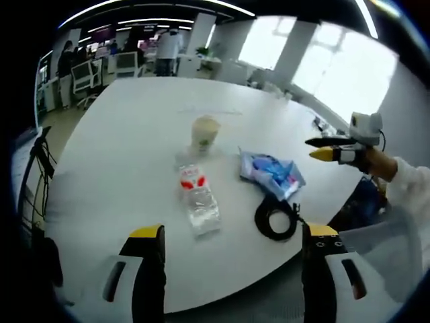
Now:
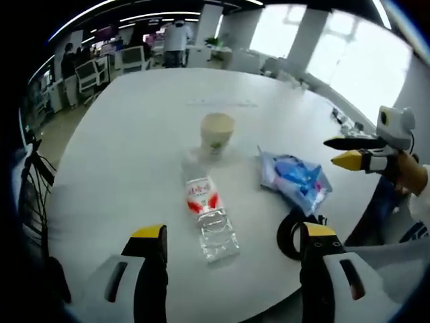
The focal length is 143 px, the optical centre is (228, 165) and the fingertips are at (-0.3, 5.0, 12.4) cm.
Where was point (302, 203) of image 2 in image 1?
[275, 190]
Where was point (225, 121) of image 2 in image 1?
[213, 124]
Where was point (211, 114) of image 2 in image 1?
[201, 119]
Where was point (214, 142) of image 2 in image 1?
[202, 140]
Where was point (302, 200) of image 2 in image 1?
[275, 187]
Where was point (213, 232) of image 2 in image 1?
[201, 212]
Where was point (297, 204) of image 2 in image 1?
[271, 191]
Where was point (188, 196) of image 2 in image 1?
[181, 177]
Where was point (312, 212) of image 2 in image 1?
[284, 197]
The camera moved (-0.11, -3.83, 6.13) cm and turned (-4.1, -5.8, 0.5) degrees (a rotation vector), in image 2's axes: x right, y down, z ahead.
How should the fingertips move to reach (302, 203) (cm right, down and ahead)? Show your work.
Match in image 1: (275, 190)
Lens distortion: too large to triangulate
Estimated depth ≈ 23.1 cm
Right of the camera ≈ 13.5 cm
Down from the camera ≈ 7.0 cm
Offset = (right, down, depth) - fingertips = (13.5, 7.0, 23.1) - (-0.3, 5.0, 12.4) = (13.8, 2.0, 10.7) cm
Between the fingers? no
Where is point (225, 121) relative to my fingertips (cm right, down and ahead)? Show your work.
Match in image 1: (213, 124)
Lens distortion: small
Without the rotation = (213, 124) rotated by (4.1, 5.8, -0.5) degrees = (227, 113)
Parallax in y = 113 - 121 = -8 px, too small to triangulate
Estimated depth ≈ 29.0 cm
Right of the camera ≈ -0.7 cm
Down from the camera ≈ -9.2 cm
Offset = (right, down, depth) - fingertips = (-0.7, -9.2, 29.0) - (-0.3, 5.0, 12.4) = (-0.4, -14.2, 16.6) cm
Between the fingers? no
